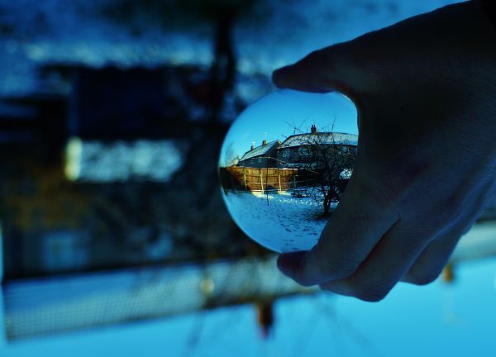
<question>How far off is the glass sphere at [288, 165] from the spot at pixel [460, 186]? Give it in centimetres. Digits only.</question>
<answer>7.9</answer>
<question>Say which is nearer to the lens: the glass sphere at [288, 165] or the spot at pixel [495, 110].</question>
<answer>spot at pixel [495, 110]</answer>
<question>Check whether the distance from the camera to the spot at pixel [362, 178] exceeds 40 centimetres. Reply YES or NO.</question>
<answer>NO</answer>
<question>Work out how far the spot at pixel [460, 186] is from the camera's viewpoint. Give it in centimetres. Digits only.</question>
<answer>26.1</answer>
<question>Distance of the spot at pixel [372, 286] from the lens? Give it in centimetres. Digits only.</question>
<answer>30.3</answer>
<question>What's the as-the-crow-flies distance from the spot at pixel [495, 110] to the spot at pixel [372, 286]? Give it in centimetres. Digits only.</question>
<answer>10.6</answer>
